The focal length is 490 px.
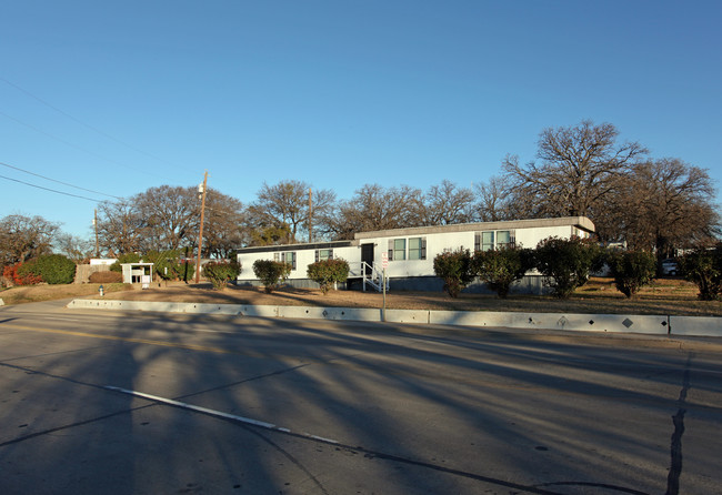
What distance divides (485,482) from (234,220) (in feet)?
228

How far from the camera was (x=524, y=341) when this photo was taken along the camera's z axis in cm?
1358

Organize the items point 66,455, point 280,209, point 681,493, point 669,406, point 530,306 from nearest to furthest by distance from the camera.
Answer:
point 681,493 → point 66,455 → point 669,406 → point 530,306 → point 280,209

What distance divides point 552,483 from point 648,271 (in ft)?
59.7

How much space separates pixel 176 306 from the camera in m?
27.1

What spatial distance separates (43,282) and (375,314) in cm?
4917

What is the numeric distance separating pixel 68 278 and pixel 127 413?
179ft

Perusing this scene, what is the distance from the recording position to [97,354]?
37.6 ft

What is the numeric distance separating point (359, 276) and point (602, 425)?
28671 mm

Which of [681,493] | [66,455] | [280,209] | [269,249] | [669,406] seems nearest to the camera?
[681,493]

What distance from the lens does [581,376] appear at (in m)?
8.48

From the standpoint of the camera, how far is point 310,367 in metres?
9.48

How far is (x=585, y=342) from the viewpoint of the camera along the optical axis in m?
13.1

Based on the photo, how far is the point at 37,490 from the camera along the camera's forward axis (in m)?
4.25

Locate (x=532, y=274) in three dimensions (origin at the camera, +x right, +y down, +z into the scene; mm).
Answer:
(9526, 1511, 27219)

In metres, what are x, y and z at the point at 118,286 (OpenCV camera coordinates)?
(-21.59, 3.51, 43.62)

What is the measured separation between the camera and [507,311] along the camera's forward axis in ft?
56.8

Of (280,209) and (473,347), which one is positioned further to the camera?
(280,209)

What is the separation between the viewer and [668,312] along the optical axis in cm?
1529

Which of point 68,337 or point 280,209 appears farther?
point 280,209

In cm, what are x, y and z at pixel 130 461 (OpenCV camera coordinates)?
(-228, 212, 486)

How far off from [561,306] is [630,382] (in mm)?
10505

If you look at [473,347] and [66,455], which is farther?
[473,347]
